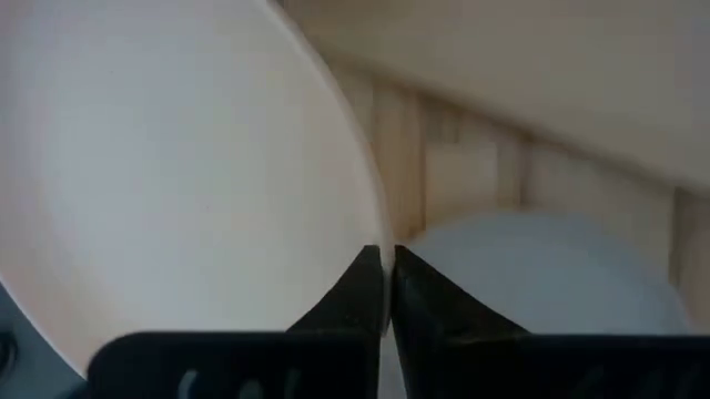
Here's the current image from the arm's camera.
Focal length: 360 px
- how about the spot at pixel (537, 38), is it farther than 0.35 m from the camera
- no
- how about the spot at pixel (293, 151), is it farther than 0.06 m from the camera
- yes
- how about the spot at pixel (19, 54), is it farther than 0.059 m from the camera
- yes
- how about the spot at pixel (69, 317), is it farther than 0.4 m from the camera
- no
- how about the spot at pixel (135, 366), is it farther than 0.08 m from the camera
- no
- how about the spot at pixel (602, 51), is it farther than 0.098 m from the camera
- yes
